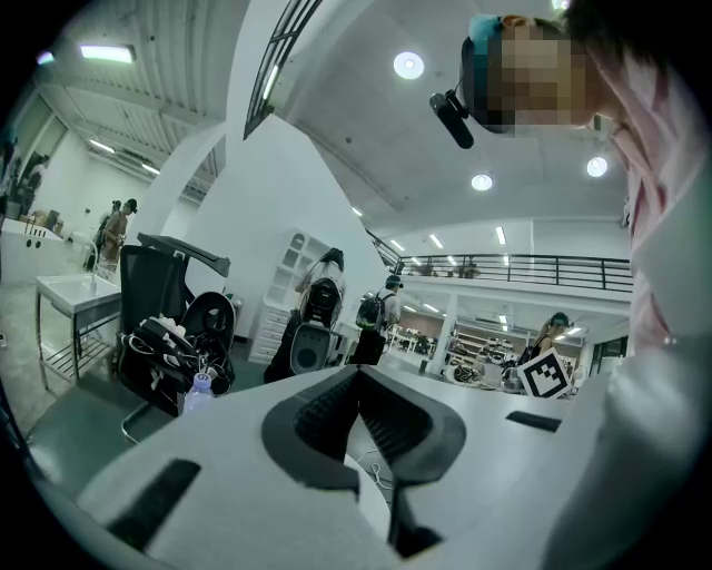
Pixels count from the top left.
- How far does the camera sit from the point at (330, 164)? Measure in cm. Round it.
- 536 cm
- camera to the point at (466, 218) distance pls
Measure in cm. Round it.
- 506 cm
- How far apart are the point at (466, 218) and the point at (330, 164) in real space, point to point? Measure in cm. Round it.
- 526 cm
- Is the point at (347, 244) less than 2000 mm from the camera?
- Nope
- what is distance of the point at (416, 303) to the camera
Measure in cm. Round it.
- 564 cm
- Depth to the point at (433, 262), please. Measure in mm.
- 5656 mm
